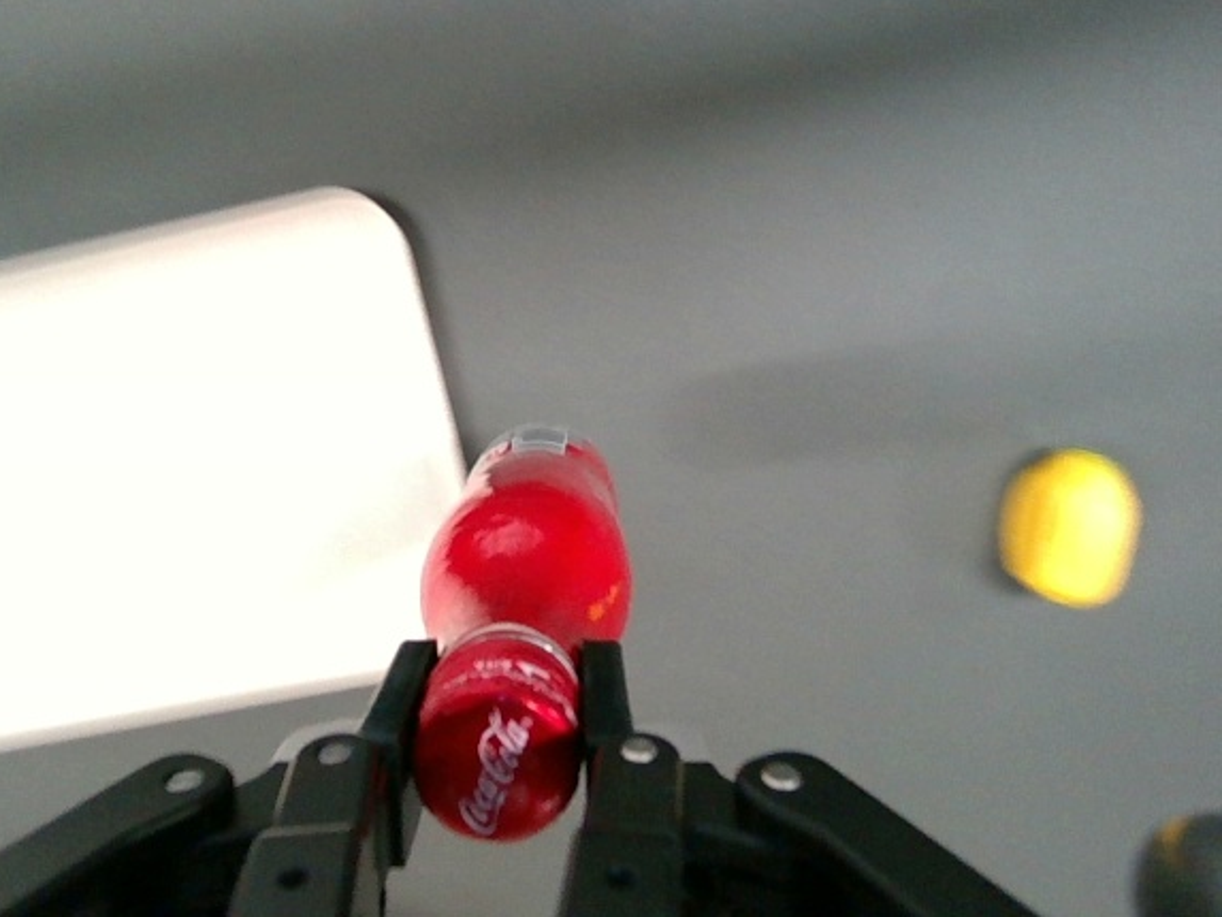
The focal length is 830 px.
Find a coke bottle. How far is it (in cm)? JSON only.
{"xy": [527, 564], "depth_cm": 17.0}
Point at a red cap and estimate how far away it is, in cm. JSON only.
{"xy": [500, 736], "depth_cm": 11.9}
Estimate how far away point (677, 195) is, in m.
0.410
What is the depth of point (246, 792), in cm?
10.3
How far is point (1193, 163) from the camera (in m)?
0.402
